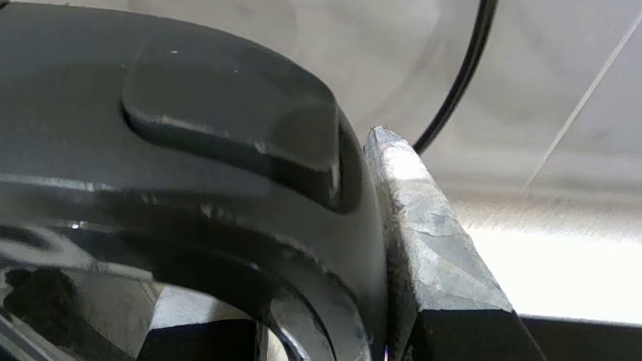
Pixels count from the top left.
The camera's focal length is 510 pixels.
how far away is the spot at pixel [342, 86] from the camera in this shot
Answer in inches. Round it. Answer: 11 in
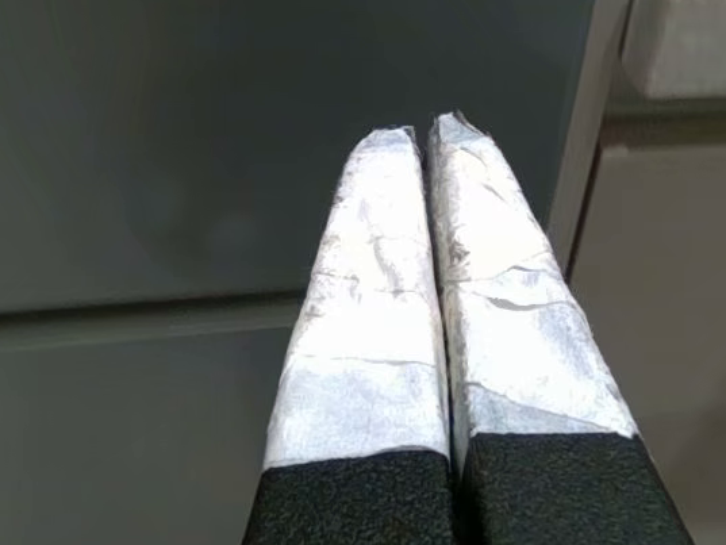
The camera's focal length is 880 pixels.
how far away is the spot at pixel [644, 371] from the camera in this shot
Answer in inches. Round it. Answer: 17 in
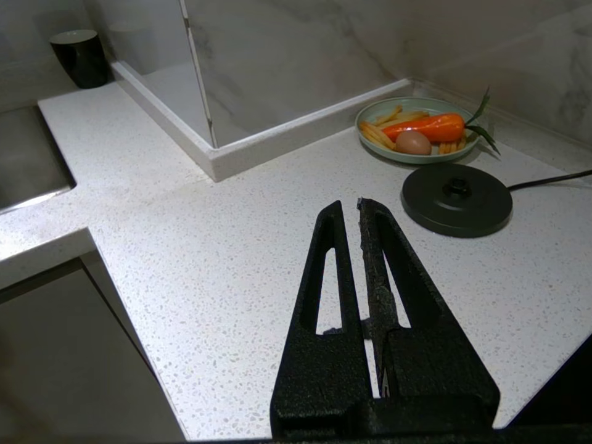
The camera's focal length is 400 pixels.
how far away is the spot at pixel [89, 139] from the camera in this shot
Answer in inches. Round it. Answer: 28 in
